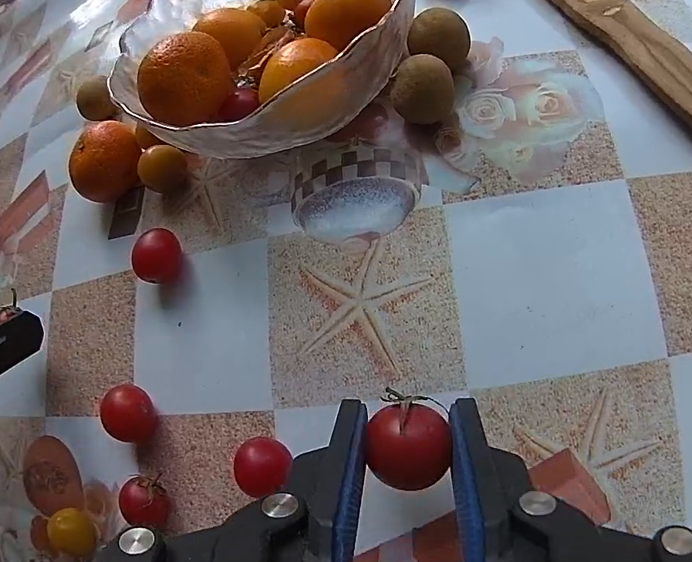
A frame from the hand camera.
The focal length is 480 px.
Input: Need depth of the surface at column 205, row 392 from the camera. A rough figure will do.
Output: 17 cm from the camera.
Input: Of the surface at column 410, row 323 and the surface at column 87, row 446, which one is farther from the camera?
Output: It would be the surface at column 87, row 446.
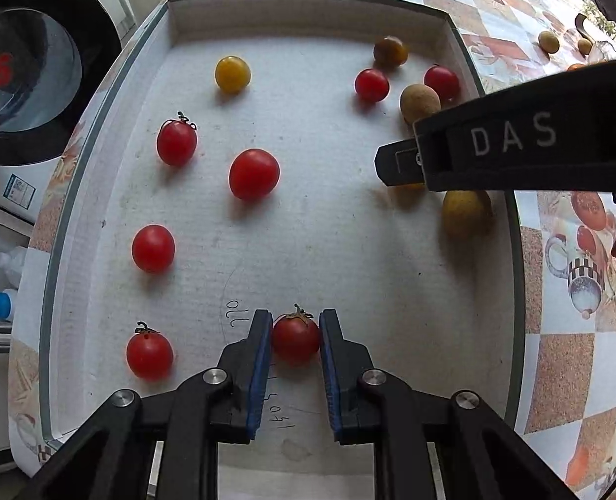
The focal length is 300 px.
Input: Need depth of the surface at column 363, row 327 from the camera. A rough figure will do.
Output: 13 cm from the camera.
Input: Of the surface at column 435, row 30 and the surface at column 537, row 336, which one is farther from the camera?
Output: It would be the surface at column 435, row 30.
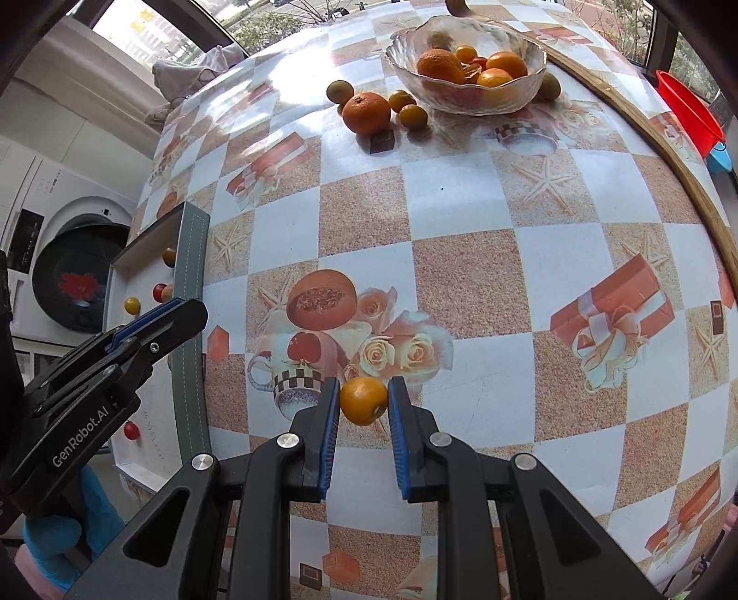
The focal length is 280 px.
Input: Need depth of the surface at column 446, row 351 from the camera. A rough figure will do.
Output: 15 cm from the camera.
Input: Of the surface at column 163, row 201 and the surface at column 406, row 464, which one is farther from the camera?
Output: It would be the surface at column 163, row 201.
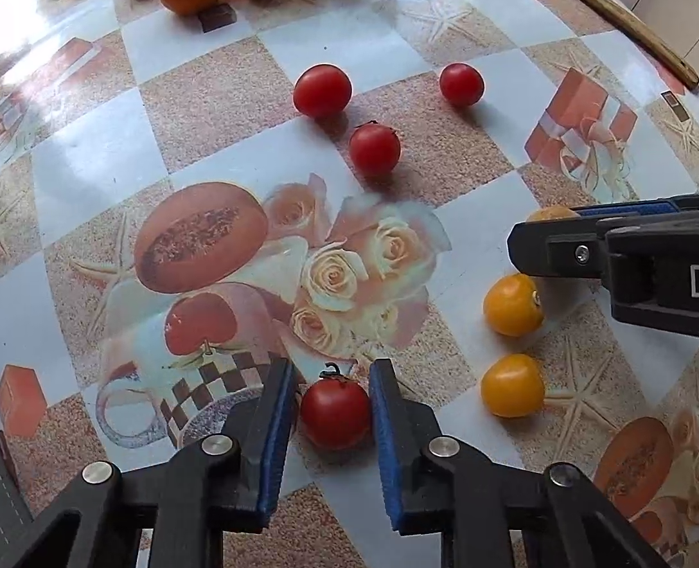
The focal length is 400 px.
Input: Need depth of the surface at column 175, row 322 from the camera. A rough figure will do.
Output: 13 cm from the camera.
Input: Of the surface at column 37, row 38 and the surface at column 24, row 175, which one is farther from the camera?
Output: It would be the surface at column 37, row 38.
